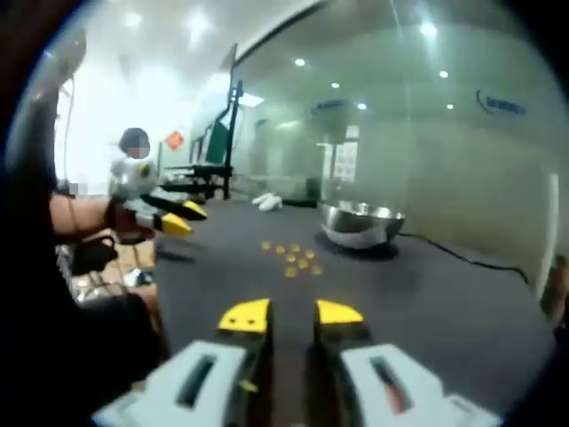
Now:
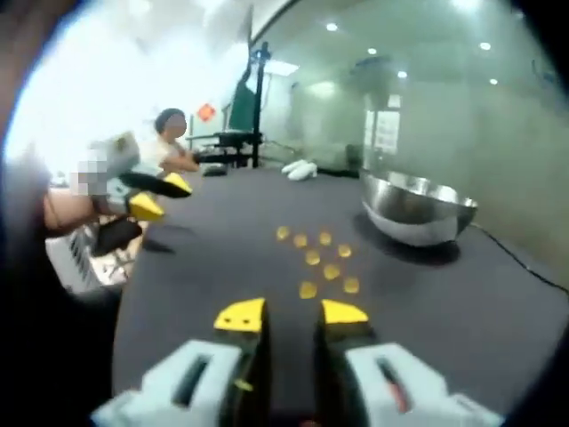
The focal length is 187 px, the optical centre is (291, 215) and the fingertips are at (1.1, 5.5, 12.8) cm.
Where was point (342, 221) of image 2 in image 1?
[307, 238]
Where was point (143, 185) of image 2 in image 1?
[165, 207]
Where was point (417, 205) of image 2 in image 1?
[359, 221]
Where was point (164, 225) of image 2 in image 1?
[175, 241]
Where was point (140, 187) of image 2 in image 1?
[163, 208]
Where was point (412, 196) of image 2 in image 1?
[357, 216]
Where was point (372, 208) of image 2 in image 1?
[327, 227]
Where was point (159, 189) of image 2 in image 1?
[178, 212]
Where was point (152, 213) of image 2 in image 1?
[183, 228]
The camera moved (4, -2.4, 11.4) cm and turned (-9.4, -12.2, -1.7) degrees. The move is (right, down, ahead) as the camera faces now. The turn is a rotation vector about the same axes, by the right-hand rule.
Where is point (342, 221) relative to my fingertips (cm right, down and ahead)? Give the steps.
Same point in image 1: (307, 238)
Lens distortion: too large to triangulate
Depth by eye ≈ 31.6 cm
Right of the camera ≈ 8.8 cm
Down from the camera ≈ 1.0 cm
Offset = (right, down, depth) - fingertips = (8.8, 1.0, 31.6) - (1.1, 5.5, 12.8) = (7.7, -4.5, 18.8) cm
Would the fingertips close on that exact spot? no
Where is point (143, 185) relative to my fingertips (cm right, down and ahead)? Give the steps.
Same point in image 1: (165, 207)
Lens distortion: too large to triangulate
Depth by eye ≈ 19.9 cm
Right of the camera ≈ -20.8 cm
Down from the camera ≈ -4.2 cm
Offset = (right, down, depth) - fingertips = (-20.8, -4.2, 19.9) - (1.1, 5.5, 12.8) = (-21.9, -9.7, 7.1) cm
Would the fingertips close on that exact spot? no
